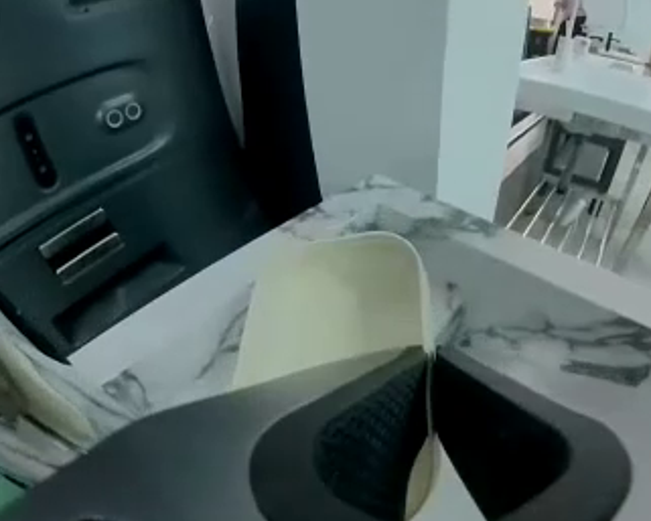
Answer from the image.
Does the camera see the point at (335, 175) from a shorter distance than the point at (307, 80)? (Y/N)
N
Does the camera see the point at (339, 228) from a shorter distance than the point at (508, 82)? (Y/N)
Y
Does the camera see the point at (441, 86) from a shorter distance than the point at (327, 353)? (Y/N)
N
